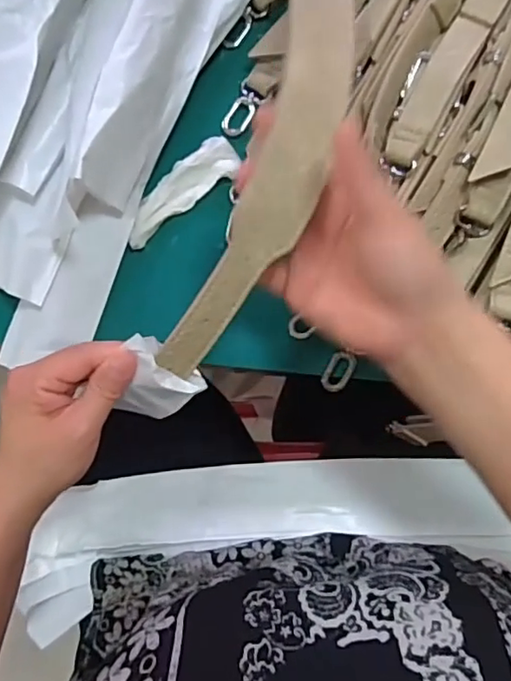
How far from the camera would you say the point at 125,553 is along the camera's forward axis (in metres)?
0.47

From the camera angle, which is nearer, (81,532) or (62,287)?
(62,287)

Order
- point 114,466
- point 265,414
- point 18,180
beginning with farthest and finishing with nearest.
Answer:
point 265,414 → point 114,466 → point 18,180

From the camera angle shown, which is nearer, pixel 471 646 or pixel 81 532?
pixel 471 646

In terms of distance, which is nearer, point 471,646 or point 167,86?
point 471,646

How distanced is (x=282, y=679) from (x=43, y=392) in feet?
0.61

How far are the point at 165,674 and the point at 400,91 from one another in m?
0.37

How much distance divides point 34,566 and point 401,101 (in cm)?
50.4

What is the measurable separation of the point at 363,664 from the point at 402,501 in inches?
13.72

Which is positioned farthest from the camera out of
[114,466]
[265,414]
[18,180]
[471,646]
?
[265,414]

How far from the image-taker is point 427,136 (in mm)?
381

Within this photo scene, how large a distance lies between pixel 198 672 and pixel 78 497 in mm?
297

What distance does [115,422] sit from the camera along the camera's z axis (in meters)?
0.57

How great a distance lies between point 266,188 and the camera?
0.29 meters

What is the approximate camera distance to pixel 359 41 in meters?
0.40

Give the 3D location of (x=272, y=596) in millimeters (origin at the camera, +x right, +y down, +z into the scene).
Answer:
(6, 113, 265)

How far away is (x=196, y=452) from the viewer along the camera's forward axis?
59.5 centimetres

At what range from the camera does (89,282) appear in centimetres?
38.3

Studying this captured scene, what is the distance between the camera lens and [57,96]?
1.183 feet

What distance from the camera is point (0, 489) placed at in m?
0.32

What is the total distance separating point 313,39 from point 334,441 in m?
0.40

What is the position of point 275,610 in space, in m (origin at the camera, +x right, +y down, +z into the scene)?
(0.007, 0.116, 0.259)

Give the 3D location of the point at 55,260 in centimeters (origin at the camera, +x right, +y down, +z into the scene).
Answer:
(-13.5, -5.4, 37.5)
